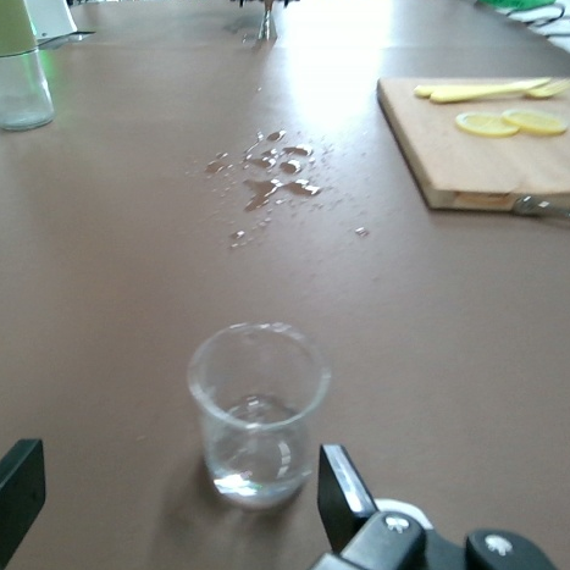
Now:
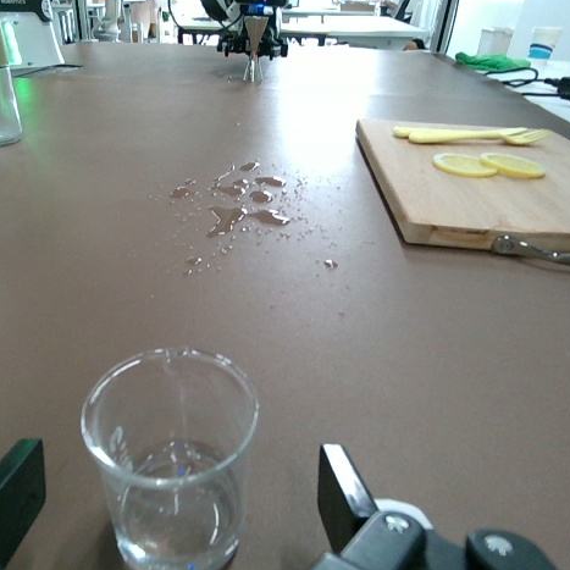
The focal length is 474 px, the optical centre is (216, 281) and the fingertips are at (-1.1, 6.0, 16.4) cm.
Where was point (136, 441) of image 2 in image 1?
[225, 394]
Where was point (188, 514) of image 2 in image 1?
[262, 453]
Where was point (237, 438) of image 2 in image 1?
[304, 395]
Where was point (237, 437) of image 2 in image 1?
[304, 394]
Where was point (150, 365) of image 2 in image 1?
[233, 337]
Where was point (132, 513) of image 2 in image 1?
[223, 450]
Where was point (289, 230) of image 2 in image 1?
[321, 200]
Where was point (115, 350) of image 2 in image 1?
[176, 325]
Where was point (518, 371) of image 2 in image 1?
[538, 326]
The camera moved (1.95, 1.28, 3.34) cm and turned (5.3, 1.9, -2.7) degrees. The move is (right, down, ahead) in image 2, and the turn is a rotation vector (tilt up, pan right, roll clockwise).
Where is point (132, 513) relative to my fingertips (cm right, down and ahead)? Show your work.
In image 1: (223, 450)
Lens distortion: small
Corrected for the turn = (223, 450) rotated by (-5.3, -1.9, 2.7) degrees = (198, 501)
Disparity in x = 198 - 132 = 66 px
Pixels from centre = 198 - 216 = -18 px
Depth = (focal length * move right - pixels from centre * move ahead) / disparity = (474 * 1.95 - (-18) * 3.34) / 66 = (924.3 - (-60.12)) / 66 = 984.42 / 66 = 14.9 cm
Right of the camera = (x - centre x) * depth / focal length = (132 - 216) * 14.9 / 474 = -2.6 cm
Down from the camera = (y - centre y) * depth / focal length = (513 - 281) * 14.9 / 474 = 7.3 cm
Offset = (right, down, depth) - fingertips = (-2.6, 7.3, 14.9) - (-1.1, 6.0, 16.4) = (-1.5, 1.3, -1.5) cm
Between the fingers? maybe
